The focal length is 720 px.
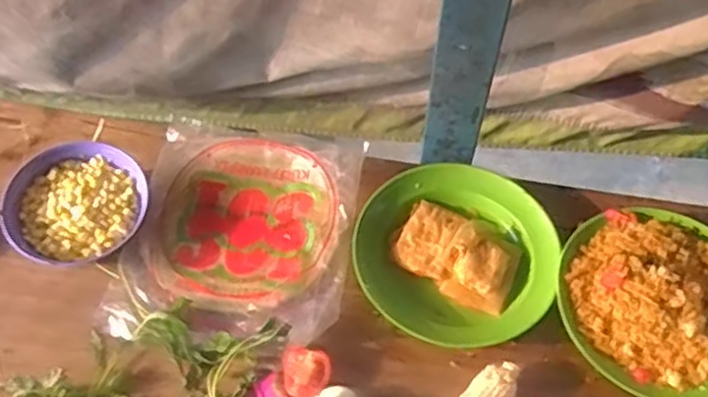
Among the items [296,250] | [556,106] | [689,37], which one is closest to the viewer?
[296,250]

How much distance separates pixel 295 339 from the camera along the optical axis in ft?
2.381

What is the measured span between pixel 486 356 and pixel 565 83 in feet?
1.399

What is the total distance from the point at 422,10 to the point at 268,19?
0.653 feet

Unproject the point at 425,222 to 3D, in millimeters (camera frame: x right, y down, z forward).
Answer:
(80, 27, 808)

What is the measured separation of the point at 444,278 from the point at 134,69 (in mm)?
526

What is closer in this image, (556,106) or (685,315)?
(685,315)

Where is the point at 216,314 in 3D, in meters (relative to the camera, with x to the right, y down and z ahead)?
(-0.141, 0.120, 0.740)

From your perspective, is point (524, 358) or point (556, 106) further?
point (556, 106)

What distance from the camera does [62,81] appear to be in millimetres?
1015

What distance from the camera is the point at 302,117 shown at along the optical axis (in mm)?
1137

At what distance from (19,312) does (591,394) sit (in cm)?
59.6

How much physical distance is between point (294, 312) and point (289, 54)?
38.8 centimetres

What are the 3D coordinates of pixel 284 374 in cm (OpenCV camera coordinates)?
(-6.8, 17.4, 70.8)

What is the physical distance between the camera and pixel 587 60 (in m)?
0.947

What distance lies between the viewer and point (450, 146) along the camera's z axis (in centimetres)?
84.1

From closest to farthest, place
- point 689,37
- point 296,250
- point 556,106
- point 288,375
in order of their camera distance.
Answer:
point 288,375 → point 296,250 → point 689,37 → point 556,106

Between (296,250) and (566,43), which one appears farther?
(566,43)

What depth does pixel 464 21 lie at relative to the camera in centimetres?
66.1

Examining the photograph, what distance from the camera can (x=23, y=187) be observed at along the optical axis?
2.588ft

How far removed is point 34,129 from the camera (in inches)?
34.95

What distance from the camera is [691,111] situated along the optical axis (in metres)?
0.996

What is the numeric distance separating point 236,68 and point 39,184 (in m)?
0.320
